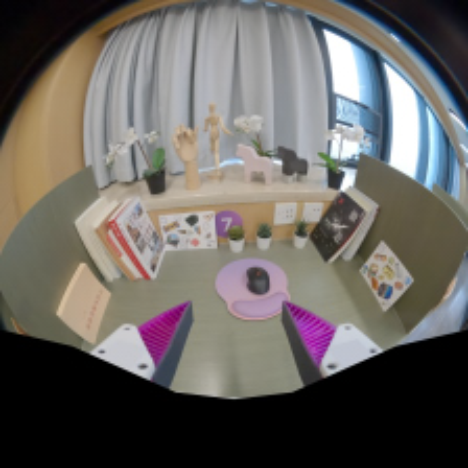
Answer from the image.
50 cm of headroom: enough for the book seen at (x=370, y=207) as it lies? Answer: Yes
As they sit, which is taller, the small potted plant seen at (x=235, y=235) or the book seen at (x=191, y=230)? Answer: book
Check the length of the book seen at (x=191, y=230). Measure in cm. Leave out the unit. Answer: 20.5
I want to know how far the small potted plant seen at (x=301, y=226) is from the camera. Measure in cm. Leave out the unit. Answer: 67.3
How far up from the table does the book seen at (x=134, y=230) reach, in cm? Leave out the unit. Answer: 23.1
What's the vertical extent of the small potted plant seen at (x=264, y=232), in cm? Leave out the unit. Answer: 9.3
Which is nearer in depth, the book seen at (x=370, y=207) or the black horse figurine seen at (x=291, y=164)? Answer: book
